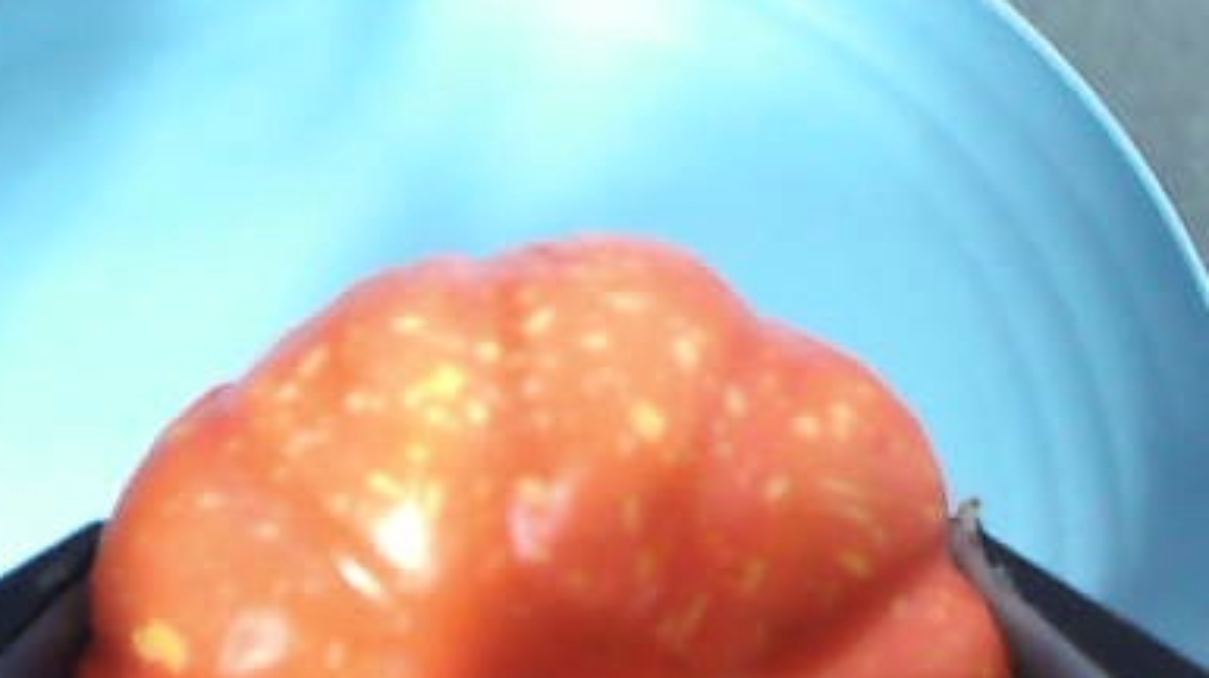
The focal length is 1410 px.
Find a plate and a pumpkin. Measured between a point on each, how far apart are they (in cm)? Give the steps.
Plate: at (444, 73), depth ≈ 21.7 cm
Pumpkin: at (538, 638), depth ≈ 9.6 cm
Difference in the image plane ≈ 5.8 cm
Depth difference = 21.7 - 9.6 = 12.1 cm
Straight-line distance = sqrt(difference in the image plane^2 + depth difference^2) = sqrt(5.8^2 + 12.1^2) = 13.4 cm
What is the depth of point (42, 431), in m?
0.20
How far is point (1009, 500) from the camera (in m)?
0.21
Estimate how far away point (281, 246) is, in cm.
21.0
